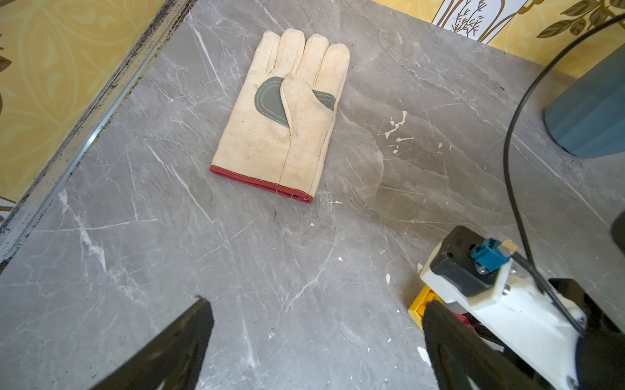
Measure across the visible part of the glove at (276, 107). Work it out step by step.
True size ≈ 13.2 cm
Edges: (239, 95), (333, 125)
Apparent size = √((333 - 239)² + (125 - 95)²) = 99 px
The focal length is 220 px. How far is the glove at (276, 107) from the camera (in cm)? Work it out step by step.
Distance = focal length × true size / apparent size = 220 × 13.2 / 99 = 29.3 cm
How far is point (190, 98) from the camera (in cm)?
29.2
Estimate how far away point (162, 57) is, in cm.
30.6
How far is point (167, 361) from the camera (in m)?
0.073
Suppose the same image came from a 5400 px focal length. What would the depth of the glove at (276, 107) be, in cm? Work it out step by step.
Distance = focal length × true size / apparent size = 5400 × 13.2 / 99 = 720.0 cm
